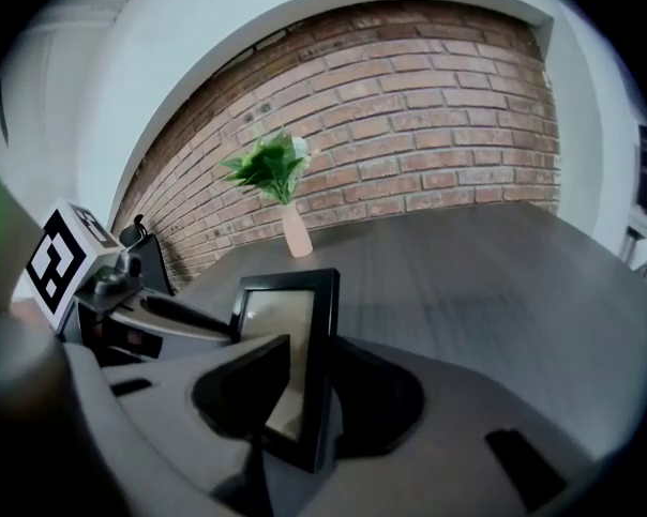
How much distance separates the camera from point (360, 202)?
1.638 feet

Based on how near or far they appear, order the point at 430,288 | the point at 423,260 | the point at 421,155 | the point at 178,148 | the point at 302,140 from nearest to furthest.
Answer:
the point at 430,288, the point at 423,260, the point at 302,140, the point at 421,155, the point at 178,148

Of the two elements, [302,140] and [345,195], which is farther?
[345,195]

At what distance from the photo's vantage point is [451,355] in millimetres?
122

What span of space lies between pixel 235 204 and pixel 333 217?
1.343ft

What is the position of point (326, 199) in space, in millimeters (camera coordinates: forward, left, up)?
(517, -10, 195)

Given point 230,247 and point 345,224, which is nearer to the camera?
point 345,224

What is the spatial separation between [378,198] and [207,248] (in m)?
0.867

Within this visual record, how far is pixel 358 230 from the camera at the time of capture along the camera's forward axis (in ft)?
1.504

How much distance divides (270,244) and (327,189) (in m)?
0.277

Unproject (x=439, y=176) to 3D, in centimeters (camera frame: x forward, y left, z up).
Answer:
(40.1, -35.0, 24.5)

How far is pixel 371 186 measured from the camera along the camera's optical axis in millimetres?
466

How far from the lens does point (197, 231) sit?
2.361 ft

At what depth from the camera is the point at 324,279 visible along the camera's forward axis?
4.67 inches

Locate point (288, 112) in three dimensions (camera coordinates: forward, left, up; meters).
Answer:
(0.393, 0.101, 0.450)

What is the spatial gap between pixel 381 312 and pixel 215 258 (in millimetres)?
890

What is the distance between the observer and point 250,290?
0.445ft

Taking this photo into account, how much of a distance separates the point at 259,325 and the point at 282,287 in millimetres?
38

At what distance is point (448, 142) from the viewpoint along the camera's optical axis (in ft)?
1.137

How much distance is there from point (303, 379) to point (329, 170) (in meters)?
0.517

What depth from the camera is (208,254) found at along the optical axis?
785mm

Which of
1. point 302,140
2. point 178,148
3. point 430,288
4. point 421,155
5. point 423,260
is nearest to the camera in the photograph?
point 430,288

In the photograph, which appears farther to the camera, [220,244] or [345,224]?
[220,244]
